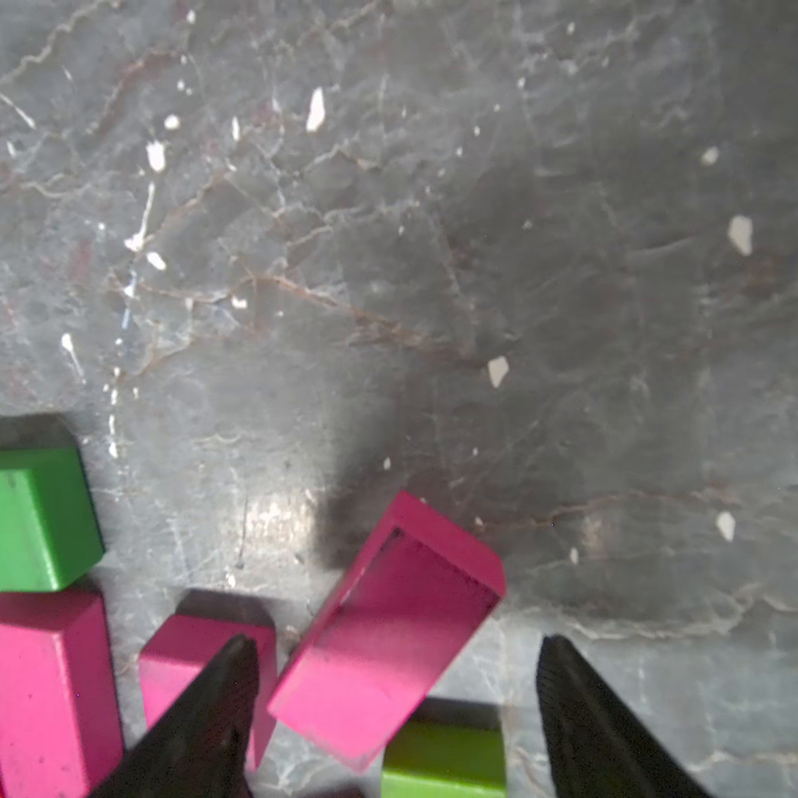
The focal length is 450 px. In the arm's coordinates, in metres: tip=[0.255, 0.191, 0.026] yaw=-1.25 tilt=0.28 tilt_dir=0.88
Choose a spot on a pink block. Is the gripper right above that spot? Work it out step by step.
Pink block: at (389, 622)
Going straight down, the gripper lands at: (406, 655)
Offset right in the image ~ -0.003 m
Offset up in the image ~ 0.009 m
Image right, in the arm's axes = (cos(yaw), sin(yaw)) = (cos(-1.25), sin(-1.25)) = (0.315, -0.949)
Image up, in the arm's axes = (-sin(yaw), cos(yaw)) = (0.949, 0.315)
Move = offset right * image right + offset up * image up = -0.003 * (0.315, -0.949) + 0.009 * (0.949, 0.315) = (0.008, 0.006) m
New position = tip + move = (0.255, 0.191) + (0.008, 0.006) = (0.263, 0.197) m
Distance to move = sqrt(0.008**2 + 0.006**2) = 0.010 m
Lined up (within 0.02 m)? 0.010 < 0.02, so yes
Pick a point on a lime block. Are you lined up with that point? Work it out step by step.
Lime block: at (445, 756)
Going straight down, the gripper lands at: (406, 655)
Offset right in the image ~ 0.009 m
Offset up in the image ~ -0.037 m
Image right, in the arm's axes = (cos(yaw), sin(yaw)) = (cos(-1.25), sin(-1.25)) = (0.315, -0.949)
Image up, in the arm's axes = (-sin(yaw), cos(yaw)) = (0.949, 0.315)
Move = offset right * image right + offset up * image up = 0.009 * (0.315, -0.949) + (-0.037) * (0.949, 0.315) = (-0.032, -0.020) m
New position = tip + move = (0.255, 0.191) + (-0.032, -0.020) = (0.223, 0.171) m
Distance to move = sqrt((-0.032)**2 + (-0.020)**2) = 0.038 m
Lined up (within 0.02 m)? 0.038 >= 0.02, so no
